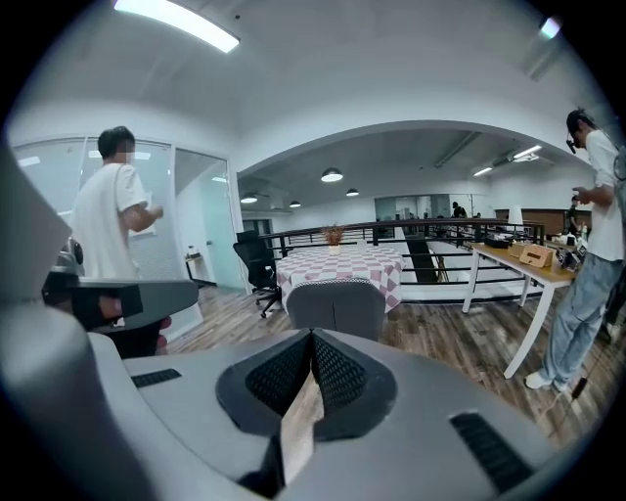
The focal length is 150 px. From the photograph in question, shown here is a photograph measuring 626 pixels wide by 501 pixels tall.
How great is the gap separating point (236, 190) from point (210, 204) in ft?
2.118

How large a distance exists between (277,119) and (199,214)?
233.3 centimetres

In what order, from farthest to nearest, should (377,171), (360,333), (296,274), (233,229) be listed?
(377,171), (233,229), (296,274), (360,333)

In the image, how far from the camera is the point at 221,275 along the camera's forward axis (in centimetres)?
263.7

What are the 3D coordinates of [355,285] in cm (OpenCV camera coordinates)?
(14.2, 10.1, 48.5)

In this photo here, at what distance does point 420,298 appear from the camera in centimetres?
154.1

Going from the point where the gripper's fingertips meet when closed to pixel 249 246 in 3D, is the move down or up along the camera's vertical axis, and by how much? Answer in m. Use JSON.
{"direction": "up", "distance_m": 0.185}

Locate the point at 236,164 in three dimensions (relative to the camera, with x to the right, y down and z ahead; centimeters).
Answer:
(-132.4, -155.1, 213.3)

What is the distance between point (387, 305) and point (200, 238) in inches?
138.99

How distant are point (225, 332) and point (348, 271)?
1595mm

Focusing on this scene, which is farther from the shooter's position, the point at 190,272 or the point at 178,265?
the point at 190,272

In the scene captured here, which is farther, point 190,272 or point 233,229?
point 190,272

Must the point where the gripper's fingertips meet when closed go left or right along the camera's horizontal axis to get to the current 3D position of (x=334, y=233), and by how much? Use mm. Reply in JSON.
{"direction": "right", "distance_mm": 174}

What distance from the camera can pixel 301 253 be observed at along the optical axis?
148.7cm

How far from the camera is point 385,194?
522.3cm

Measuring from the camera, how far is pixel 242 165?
2161 millimetres

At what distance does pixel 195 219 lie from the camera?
8.710ft

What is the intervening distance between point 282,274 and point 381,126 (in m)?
1.966

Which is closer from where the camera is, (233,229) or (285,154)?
(285,154)

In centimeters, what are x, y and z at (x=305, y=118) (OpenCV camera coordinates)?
(-10.7, -185.9, 159.0)

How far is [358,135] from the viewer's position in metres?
1.531

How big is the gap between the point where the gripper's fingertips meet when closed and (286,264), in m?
1.021

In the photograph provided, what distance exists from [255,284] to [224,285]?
142.2 centimetres

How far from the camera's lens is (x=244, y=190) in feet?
15.920

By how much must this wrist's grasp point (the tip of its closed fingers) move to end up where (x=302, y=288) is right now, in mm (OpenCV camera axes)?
(-31, 62, 404)

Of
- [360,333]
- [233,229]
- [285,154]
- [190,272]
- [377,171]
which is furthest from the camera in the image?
[377,171]

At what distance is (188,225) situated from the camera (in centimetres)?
280.7
